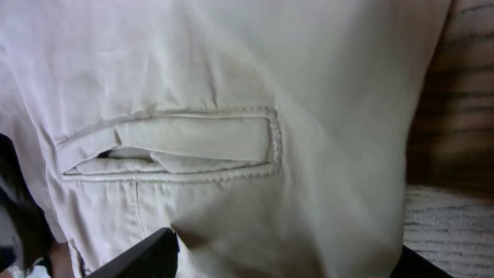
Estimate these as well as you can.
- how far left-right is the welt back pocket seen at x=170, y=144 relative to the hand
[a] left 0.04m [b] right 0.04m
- a
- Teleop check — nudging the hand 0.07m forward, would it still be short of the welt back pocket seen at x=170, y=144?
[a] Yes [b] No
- b
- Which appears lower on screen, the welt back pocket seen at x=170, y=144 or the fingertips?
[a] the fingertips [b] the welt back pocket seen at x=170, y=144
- a
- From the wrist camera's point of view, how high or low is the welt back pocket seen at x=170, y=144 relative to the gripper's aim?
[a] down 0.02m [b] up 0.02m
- b
